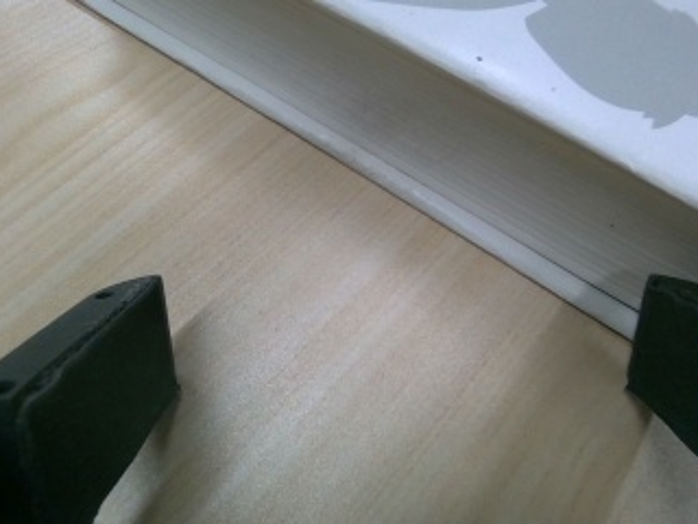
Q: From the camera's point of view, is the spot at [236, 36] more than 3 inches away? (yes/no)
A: Yes.
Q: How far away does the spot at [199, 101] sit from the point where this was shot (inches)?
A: 5.2 inches.
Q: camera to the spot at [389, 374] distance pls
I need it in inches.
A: 3.8 inches.
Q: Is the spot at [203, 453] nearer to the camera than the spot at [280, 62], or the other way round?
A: The spot at [203, 453].
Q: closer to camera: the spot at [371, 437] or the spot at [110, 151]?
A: The spot at [371, 437].
